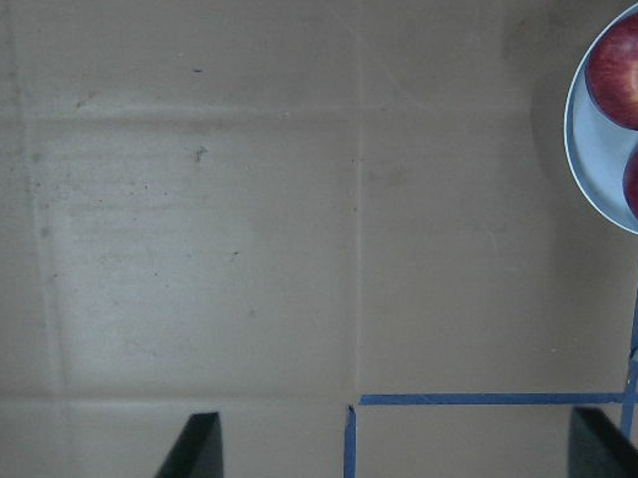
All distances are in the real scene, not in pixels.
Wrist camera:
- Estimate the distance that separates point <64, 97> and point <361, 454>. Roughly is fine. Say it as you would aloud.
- Thirty-seven centimetres
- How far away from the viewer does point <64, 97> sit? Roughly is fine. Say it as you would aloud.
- Forty-three centimetres
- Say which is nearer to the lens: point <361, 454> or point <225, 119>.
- Point <225, 119>
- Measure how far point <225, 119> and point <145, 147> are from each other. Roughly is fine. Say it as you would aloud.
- Six centimetres
